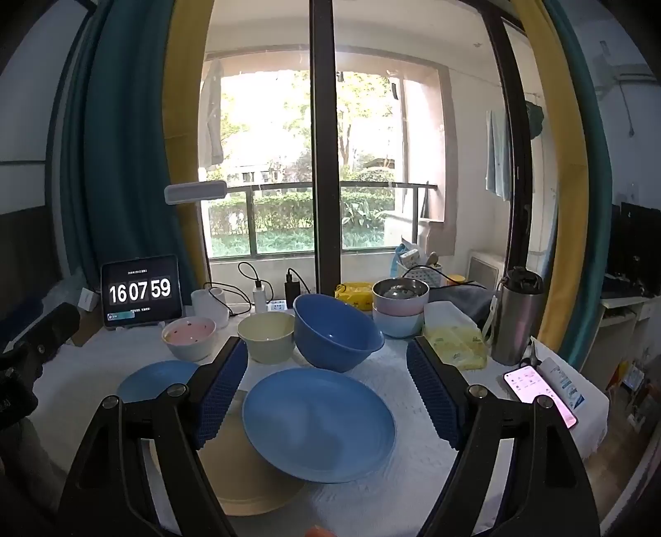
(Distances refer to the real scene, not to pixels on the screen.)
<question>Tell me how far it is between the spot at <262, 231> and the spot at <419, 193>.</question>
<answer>About 1.53 m.</answer>
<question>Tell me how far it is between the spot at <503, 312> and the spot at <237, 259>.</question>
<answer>About 2.12 m.</answer>
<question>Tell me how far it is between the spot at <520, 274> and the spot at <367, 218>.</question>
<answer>About 2.02 m.</answer>
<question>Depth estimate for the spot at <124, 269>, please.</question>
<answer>About 0.53 m.</answer>
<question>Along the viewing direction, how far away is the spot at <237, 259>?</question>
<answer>About 2.16 m.</answer>
